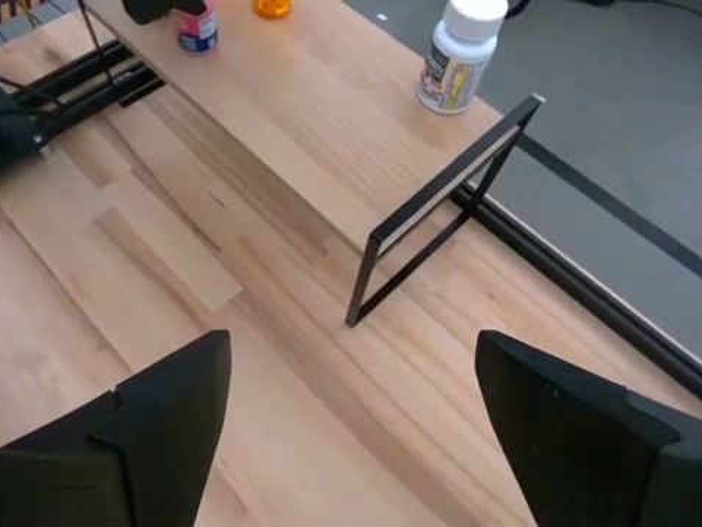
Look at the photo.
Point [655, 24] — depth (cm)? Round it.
Somewhere near 214 cm.

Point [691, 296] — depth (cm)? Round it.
Somewhere near 154 cm.

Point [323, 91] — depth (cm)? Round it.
Somewhere near 43 cm.

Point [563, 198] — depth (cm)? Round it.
Somewhere near 166 cm.

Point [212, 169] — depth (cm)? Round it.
Somewhere near 56 cm.

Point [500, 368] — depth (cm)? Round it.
Somewhere near 10 cm.

